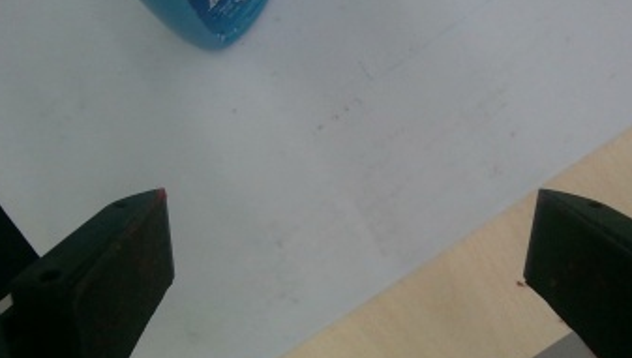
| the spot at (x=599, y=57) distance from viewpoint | 12.4 in |
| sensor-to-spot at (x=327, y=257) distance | 13.4 in |
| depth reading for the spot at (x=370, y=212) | 13.3 in |
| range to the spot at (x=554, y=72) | 12.6 in |
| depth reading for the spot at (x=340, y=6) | 12.7 in |
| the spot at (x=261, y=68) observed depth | 12.9 in |
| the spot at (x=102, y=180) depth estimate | 13.4 in |
